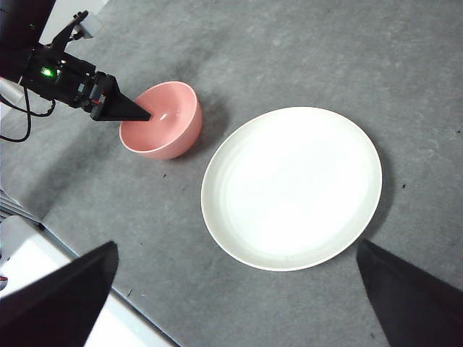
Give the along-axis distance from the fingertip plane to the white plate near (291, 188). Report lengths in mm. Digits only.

241

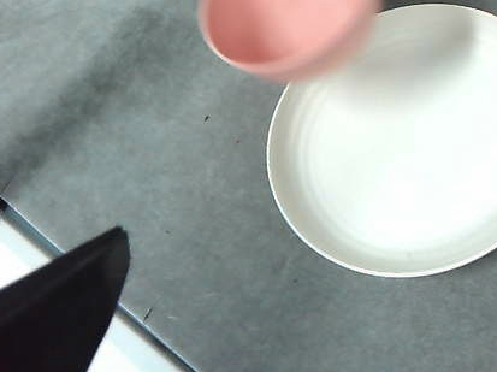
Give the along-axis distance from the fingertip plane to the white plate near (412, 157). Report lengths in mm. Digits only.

230

